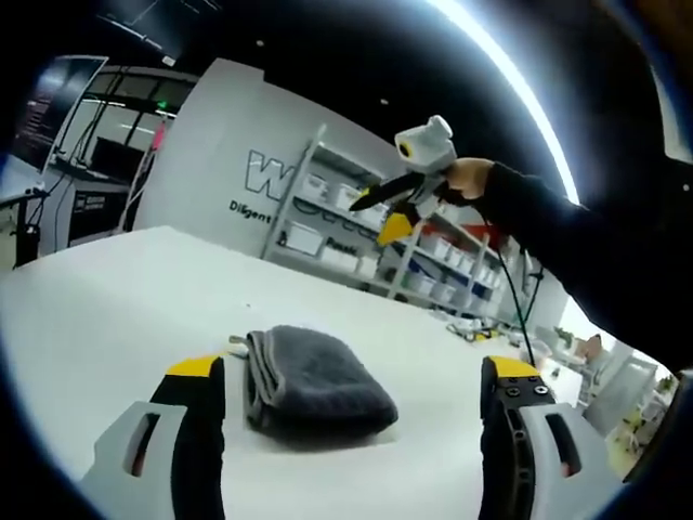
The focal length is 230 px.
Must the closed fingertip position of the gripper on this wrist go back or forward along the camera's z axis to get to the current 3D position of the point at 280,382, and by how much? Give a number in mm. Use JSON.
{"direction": "forward", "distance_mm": 60}

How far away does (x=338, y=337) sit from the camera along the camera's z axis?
1.737 feet

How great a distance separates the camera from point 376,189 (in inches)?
14.87

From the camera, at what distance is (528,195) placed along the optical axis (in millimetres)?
248

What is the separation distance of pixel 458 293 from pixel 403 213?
151.60 inches

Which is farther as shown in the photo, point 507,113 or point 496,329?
point 507,113

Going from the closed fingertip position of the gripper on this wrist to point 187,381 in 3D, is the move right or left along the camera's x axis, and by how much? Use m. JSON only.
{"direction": "left", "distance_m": 0.064}

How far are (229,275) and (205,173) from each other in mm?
2227

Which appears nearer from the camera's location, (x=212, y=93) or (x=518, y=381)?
(x=518, y=381)

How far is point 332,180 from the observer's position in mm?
2786

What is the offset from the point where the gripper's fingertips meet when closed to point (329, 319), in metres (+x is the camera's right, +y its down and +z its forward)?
(-0.057, 0.121, 0.517)

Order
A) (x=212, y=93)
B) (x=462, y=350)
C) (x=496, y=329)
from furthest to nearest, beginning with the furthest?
(x=212, y=93) > (x=496, y=329) > (x=462, y=350)

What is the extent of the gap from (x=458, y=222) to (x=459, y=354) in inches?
151.48

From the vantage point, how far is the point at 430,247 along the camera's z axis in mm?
3116

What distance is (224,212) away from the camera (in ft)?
7.699

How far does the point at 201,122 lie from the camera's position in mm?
1913

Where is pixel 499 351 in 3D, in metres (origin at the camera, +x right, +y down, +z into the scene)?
(0.789, 0.489, 0.958)

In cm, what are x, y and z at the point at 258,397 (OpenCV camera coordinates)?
(-9.5, 14.2, 19.3)

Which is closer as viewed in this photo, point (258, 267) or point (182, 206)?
point (258, 267)

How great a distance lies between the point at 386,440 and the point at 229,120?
302.2 centimetres

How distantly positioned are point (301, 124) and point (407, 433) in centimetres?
305.9

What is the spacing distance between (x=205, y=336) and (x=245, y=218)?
2478mm

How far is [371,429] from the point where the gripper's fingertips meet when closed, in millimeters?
178

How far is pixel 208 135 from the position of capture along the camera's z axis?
200.9cm

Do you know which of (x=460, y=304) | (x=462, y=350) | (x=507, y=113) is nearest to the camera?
(x=462, y=350)

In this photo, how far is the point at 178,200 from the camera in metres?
2.020

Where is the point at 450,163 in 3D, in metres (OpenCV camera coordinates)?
(0.153, -0.146, 0.305)
